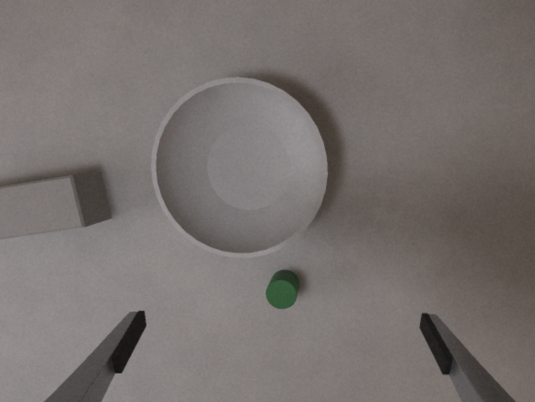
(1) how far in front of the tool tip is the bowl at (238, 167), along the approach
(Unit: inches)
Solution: 6.2 inches
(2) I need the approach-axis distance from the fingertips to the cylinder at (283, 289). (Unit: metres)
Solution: 0.120 metres
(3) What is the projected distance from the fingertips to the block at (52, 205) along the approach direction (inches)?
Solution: 5.3 inches
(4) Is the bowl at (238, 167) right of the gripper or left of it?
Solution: left
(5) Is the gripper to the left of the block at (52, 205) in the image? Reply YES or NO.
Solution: NO
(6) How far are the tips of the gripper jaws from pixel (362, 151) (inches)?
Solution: 6.4 inches
